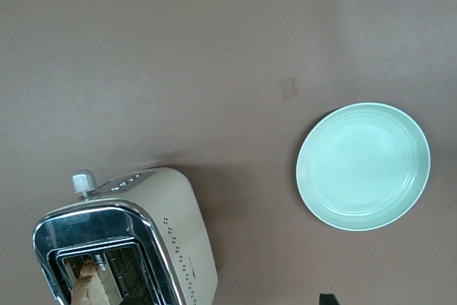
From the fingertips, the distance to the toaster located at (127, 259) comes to 249 mm.
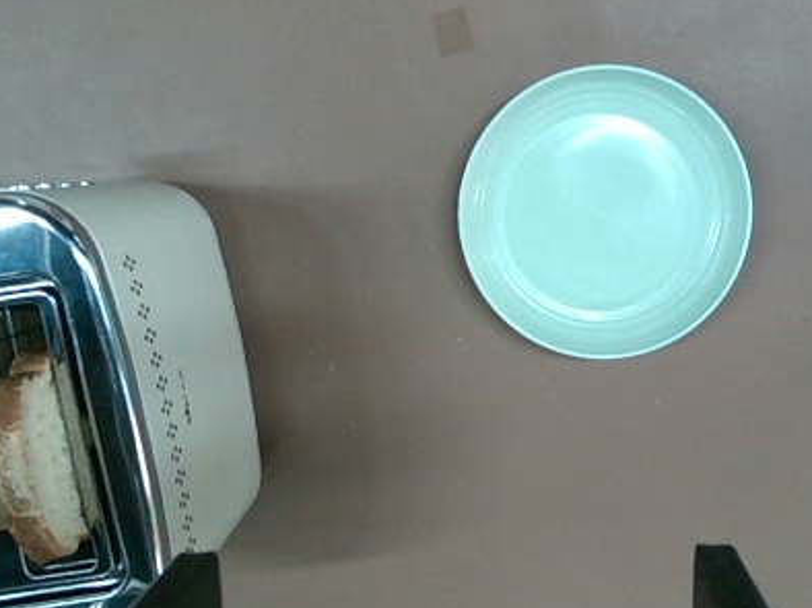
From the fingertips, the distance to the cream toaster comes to 338 mm.
